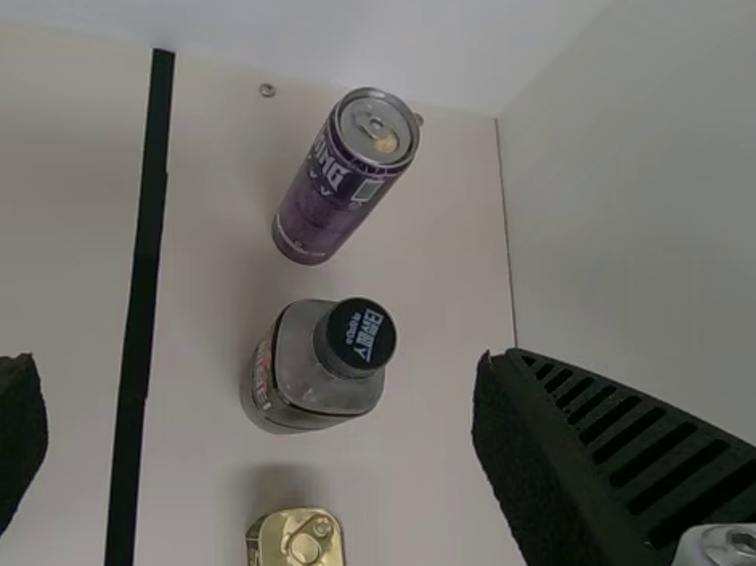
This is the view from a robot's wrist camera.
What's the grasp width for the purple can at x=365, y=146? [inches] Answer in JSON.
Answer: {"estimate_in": 2.1}
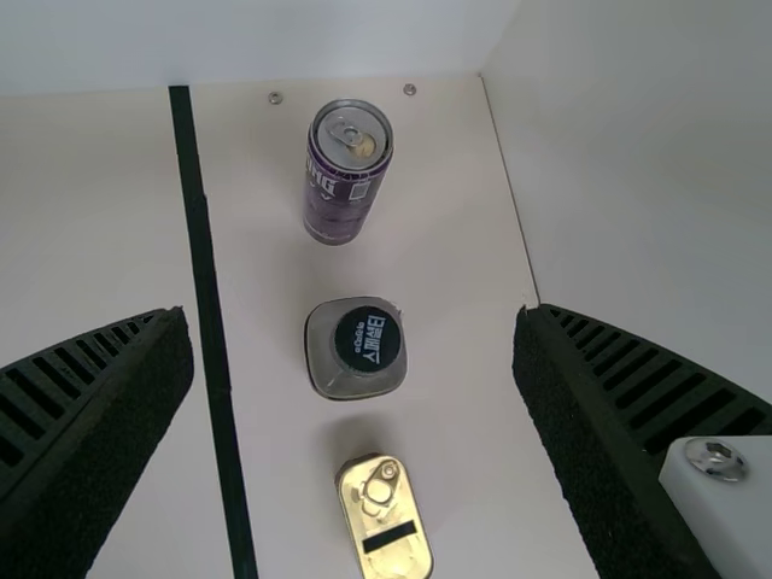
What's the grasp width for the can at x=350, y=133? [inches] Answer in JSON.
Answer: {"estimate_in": 2.1}
